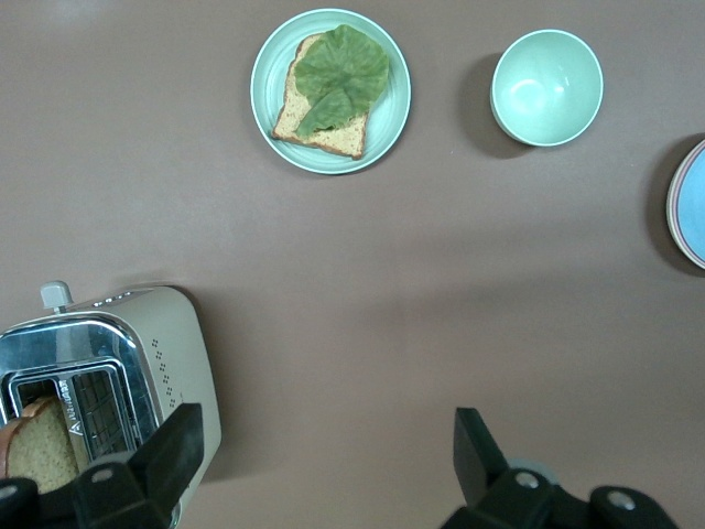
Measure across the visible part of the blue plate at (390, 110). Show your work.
Physical size ≈ 19.9 cm
Edge pixels: (250, 91), (410, 91)
Size in the image = 410 - 250 = 160 px
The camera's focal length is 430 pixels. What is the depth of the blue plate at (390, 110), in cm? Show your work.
Distance = focal length · physical size / size in the image = 430 · 19.9 / 160 = 53.5 cm
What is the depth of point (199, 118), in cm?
54.8
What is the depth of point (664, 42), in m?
0.56
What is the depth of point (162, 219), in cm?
56.2
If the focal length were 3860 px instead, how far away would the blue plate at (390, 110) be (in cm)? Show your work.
Distance = focal length · physical size / size in the image = 3860 · 19.9 / 160 = 480.1 cm
